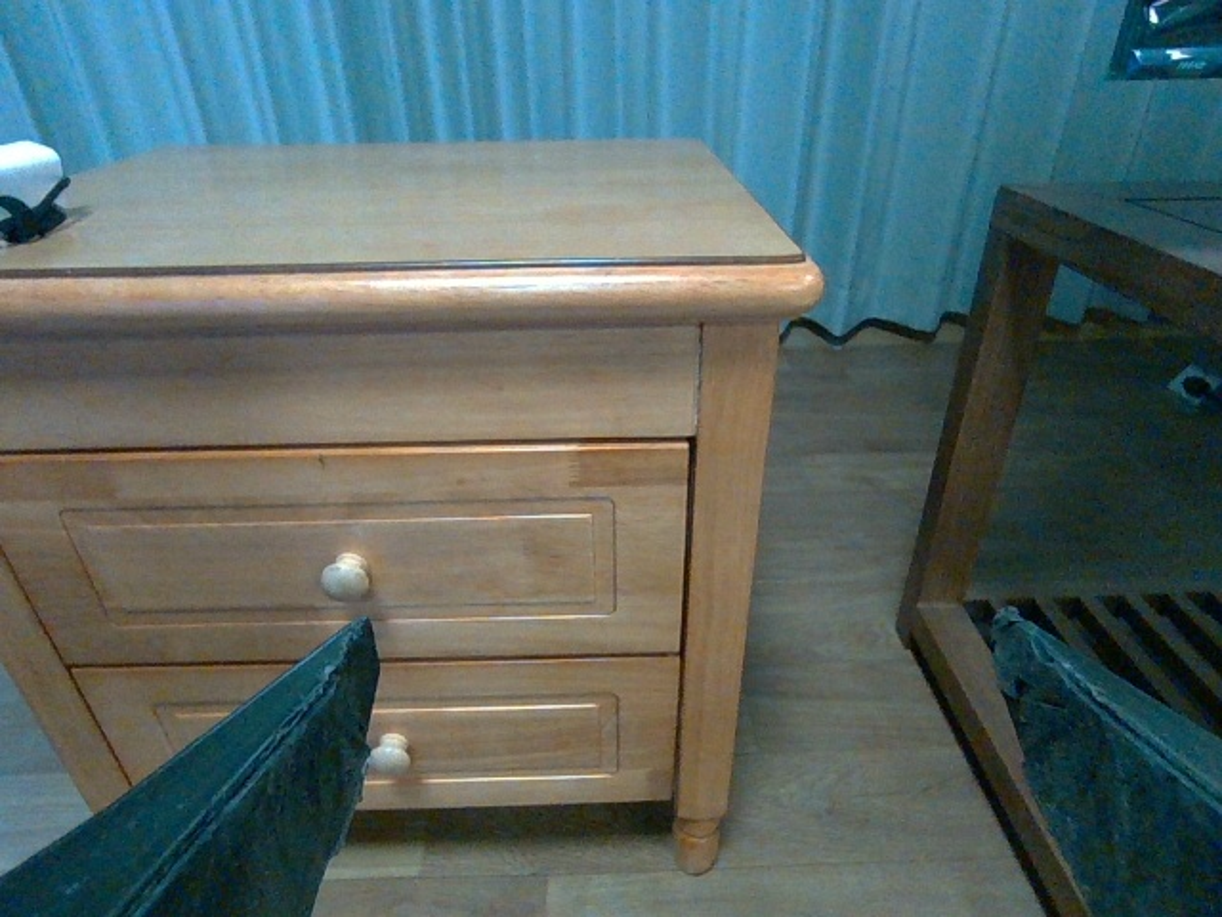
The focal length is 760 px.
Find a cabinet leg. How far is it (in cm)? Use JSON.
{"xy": [697, 835], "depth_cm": 56.8}
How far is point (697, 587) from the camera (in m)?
0.431
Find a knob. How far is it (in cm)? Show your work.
Location: (346, 581)
Edge pixels: (321, 576), (369, 576)
Apparent size = 369 - 321 = 48 px
Physical size ≈ 2.4 cm
Distance from the camera = focal length * physical size / apparent size = 760 * 2.4 / 48 = 38.0 cm
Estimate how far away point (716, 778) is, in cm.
52.6
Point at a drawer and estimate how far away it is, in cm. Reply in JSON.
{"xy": [489, 549], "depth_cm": 41.1}
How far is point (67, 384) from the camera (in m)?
0.355
